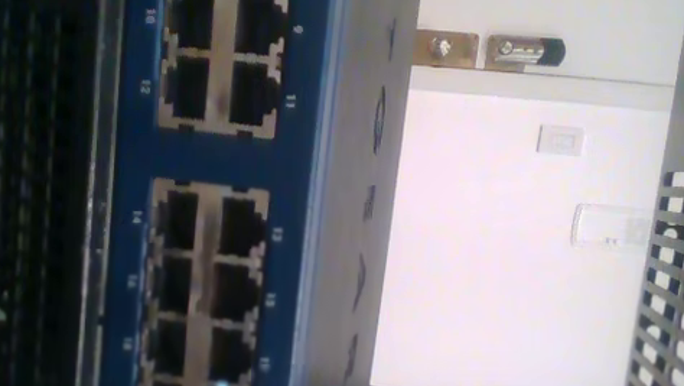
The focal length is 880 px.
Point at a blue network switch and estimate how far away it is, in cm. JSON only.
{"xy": [266, 78], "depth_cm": 18.2}
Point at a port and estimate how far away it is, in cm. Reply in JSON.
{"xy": [243, 224], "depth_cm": 18.7}
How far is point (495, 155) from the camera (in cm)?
313.2
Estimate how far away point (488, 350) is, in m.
3.098
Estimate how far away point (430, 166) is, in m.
3.162
